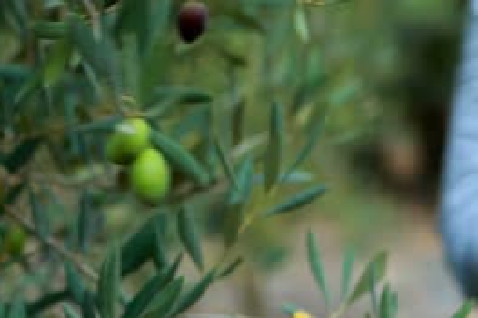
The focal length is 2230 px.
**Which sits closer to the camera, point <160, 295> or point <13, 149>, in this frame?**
point <160, 295>

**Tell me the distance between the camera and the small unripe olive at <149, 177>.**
31.8 inches

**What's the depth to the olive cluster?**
31.9 inches

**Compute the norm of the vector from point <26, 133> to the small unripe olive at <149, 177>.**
4.6 inches

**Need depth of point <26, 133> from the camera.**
36.0 inches

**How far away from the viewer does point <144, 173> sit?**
31.9 inches

